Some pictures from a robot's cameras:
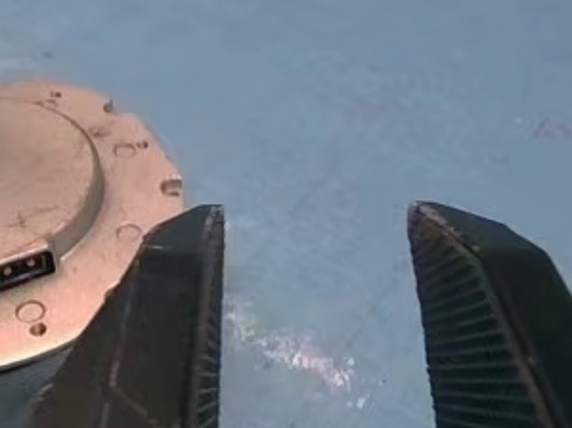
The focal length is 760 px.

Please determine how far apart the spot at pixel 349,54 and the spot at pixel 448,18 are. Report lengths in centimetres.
5.1 centimeters
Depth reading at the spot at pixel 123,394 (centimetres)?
6.5 centimeters
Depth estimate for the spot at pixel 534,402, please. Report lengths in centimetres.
6.7 centimeters
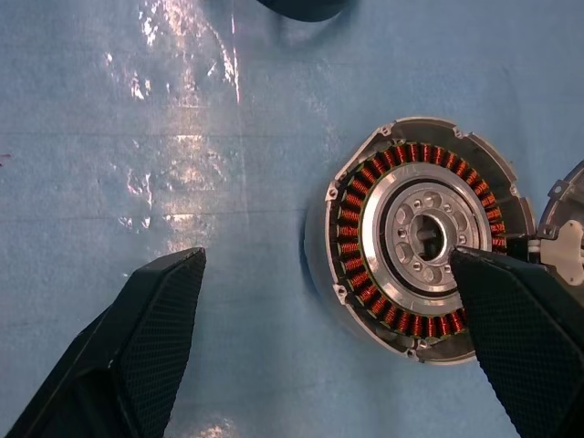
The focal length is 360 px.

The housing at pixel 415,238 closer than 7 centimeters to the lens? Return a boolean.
false
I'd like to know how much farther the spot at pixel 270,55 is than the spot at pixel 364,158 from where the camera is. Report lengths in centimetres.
2.4 centimeters
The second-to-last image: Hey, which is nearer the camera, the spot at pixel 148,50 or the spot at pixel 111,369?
the spot at pixel 111,369
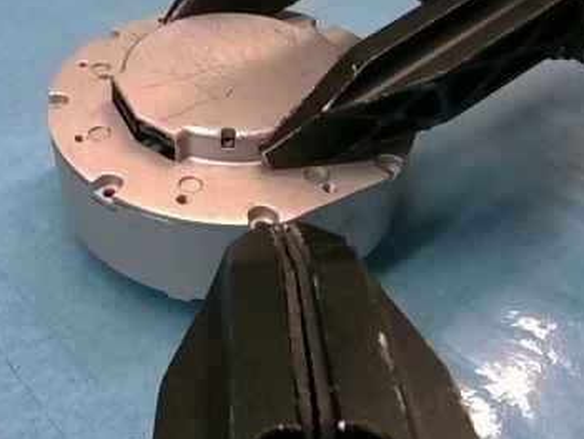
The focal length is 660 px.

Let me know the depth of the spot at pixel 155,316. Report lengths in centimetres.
16.5 centimeters
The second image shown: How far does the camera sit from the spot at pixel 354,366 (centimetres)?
15.8 centimeters
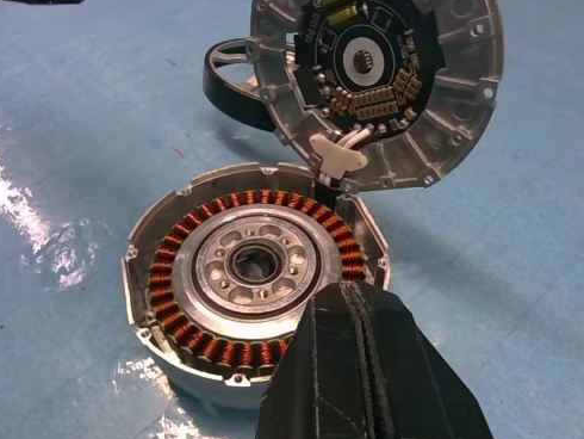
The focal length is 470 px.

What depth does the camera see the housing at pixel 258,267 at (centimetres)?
17.3 centimeters
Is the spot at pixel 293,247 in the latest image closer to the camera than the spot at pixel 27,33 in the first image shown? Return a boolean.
true
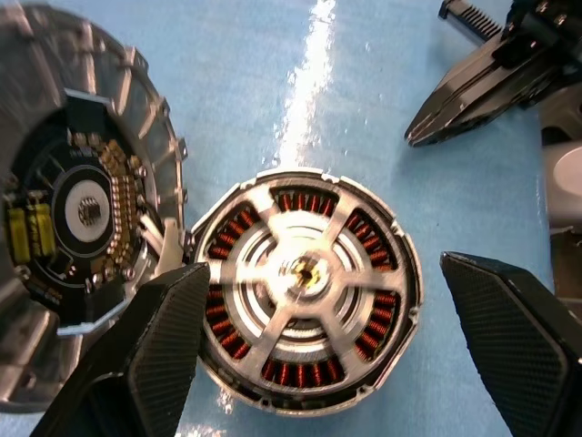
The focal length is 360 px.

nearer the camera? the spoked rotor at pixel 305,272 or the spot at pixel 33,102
the spot at pixel 33,102
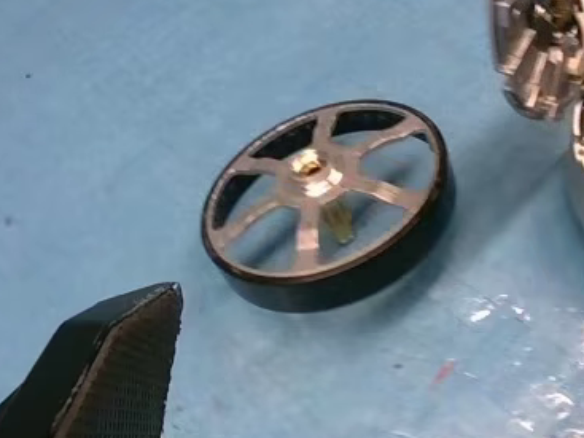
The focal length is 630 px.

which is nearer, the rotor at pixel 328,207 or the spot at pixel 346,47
the rotor at pixel 328,207
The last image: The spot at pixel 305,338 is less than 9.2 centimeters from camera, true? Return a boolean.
false
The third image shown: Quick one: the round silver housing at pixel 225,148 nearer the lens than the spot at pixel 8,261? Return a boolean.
true
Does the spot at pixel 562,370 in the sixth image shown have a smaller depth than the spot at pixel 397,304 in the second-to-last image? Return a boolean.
false
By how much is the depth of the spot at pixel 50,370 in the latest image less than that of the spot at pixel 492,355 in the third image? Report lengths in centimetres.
9.7 centimeters
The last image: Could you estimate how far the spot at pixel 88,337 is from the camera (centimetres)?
8.0 centimeters
